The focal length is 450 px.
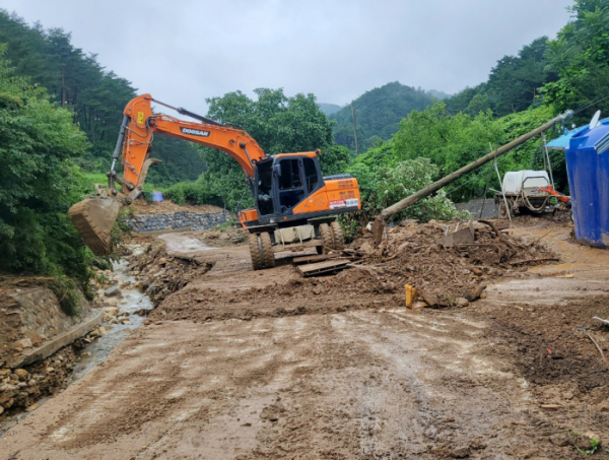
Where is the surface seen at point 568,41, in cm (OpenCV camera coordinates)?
(1627, -1162, 2767)

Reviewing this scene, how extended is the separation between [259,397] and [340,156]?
21451mm

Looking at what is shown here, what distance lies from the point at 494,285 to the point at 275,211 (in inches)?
236

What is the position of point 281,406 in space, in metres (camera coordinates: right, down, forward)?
(-0.20, 1.53, 3.89)

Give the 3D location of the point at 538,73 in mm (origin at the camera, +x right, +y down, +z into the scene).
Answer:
(25443, -16999, 48906)

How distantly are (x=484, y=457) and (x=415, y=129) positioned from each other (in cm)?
2706

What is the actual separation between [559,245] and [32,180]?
12.1m

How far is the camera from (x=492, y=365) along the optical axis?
4.44 metres

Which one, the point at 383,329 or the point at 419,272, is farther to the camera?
the point at 419,272

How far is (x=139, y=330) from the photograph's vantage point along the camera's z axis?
7039 mm

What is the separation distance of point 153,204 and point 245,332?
34093 mm

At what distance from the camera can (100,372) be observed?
16.9ft

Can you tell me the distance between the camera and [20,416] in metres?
6.22

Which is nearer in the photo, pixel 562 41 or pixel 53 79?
pixel 562 41

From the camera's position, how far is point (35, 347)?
294 inches

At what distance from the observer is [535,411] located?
3.38m

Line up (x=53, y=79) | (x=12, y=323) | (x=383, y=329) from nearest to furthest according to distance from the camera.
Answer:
1. (x=383, y=329)
2. (x=12, y=323)
3. (x=53, y=79)

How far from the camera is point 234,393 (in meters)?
4.25

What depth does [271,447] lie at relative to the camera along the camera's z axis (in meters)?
3.24

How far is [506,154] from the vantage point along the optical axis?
22375mm

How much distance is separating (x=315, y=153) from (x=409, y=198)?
11.4 feet

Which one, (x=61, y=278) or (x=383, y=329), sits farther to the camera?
(x=61, y=278)

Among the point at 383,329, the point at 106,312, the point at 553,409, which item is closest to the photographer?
the point at 553,409
